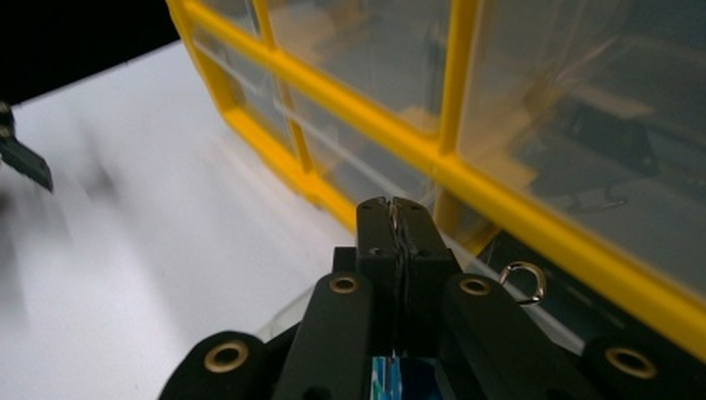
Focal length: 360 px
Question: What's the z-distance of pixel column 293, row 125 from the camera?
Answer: 23.3 cm

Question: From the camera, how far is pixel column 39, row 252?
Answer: 28.2 cm

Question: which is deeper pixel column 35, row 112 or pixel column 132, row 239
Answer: Pixel column 35, row 112

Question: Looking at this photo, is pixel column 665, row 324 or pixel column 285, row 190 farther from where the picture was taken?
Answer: Pixel column 285, row 190

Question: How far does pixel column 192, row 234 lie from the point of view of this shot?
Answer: 27.8 cm

